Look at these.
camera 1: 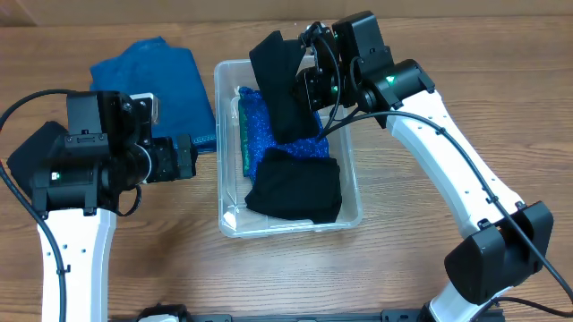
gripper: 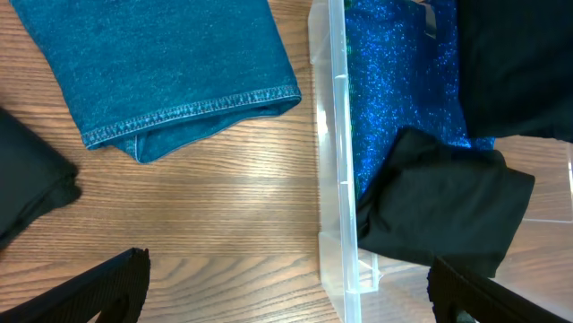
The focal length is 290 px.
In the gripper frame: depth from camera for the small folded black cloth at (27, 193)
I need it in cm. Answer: Approximately 26.8 cm.
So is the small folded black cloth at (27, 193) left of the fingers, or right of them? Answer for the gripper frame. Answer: Left.
